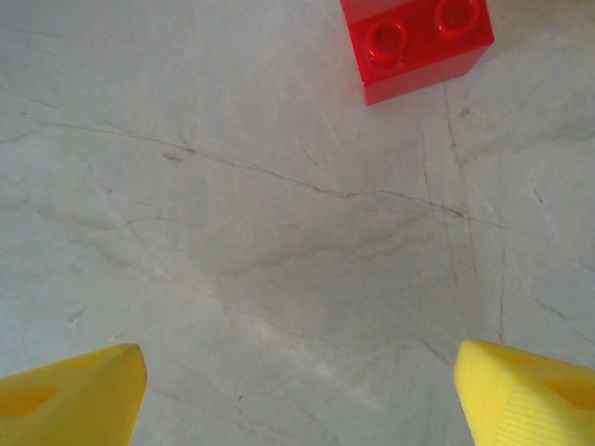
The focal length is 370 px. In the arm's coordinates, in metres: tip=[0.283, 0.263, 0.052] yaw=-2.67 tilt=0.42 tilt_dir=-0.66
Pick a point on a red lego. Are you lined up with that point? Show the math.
Red lego: pixel (414, 44)
Where the gripper would land: (318, 312)
Error right in the image ≈ 0.027 m
Error up in the image ≈ 0.078 m
Image right, in the arm's axes = (cos(yaw), sin(yaw)) = (cos(-2.67), sin(-2.67)) = (-0.891, -0.454)
Image up, in the arm's axes = (-sin(yaw), cos(yaw)) = (0.454, -0.891)
Move = error right × image right + error up × image up = 0.027 × (-0.891, -0.454) + 0.078 × (0.454, -0.891) = (0.011, -0.082) m
New position = tip + move = (0.283, 0.263) + (0.011, -0.082) = (0.294, 0.181) m
Distance to move = √(0.011² + (-0.082)²) = 0.083 m
Lined up (within 0.02 m)? 0.083 ≥ 0.02, so no
